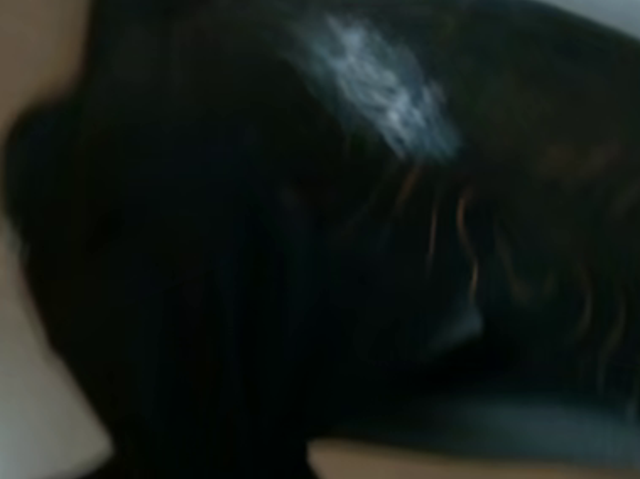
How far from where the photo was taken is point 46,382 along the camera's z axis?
366 mm

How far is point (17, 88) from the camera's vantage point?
1.239 feet

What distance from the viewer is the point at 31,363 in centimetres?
36.3

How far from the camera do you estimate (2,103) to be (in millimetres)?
372
